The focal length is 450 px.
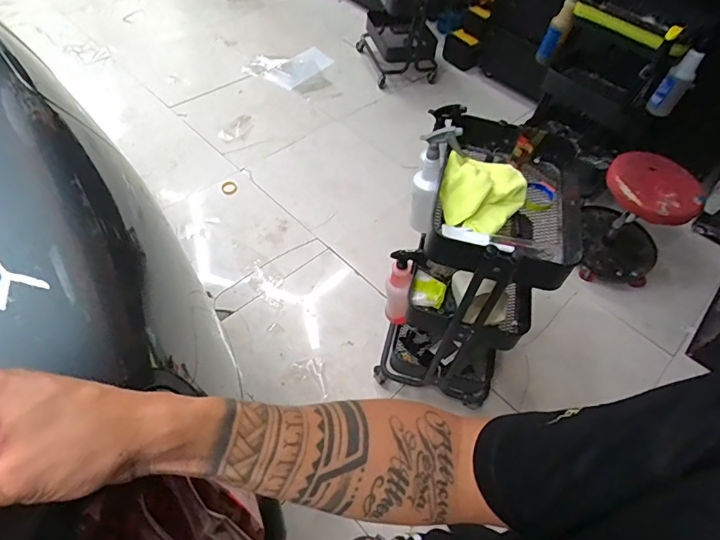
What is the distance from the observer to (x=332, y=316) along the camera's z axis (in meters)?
1.729

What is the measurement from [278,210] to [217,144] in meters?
0.604

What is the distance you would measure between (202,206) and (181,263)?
139.2cm

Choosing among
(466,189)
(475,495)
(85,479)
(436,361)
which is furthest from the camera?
(436,361)

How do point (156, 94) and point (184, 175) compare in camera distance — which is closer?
point (184, 175)

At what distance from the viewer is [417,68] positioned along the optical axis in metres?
2.699

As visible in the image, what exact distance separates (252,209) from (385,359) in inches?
38.66

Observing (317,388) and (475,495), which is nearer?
(475,495)

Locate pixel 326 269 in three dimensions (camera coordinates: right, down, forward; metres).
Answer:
(-0.137, -0.002, 1.856)

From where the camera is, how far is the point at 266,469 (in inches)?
10.58

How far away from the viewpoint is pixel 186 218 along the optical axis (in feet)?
6.482

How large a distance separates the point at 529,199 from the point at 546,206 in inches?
1.63

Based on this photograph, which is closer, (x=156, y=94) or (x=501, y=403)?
(x=501, y=403)

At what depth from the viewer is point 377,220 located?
200.9cm

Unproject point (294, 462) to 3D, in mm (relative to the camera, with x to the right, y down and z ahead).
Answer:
(-39, 115, 272)

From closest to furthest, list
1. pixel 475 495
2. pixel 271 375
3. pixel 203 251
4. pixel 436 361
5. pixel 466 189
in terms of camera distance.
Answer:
pixel 475 495 → pixel 466 189 → pixel 436 361 → pixel 271 375 → pixel 203 251

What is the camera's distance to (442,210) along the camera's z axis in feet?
3.430

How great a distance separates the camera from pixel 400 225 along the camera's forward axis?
6.589ft

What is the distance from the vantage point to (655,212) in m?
1.555

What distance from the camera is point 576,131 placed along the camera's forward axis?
2.153 metres

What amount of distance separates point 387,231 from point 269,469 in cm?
178.1

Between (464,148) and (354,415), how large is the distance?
103.4cm

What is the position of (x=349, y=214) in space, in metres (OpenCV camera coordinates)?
(-0.048, -0.244, 1.994)
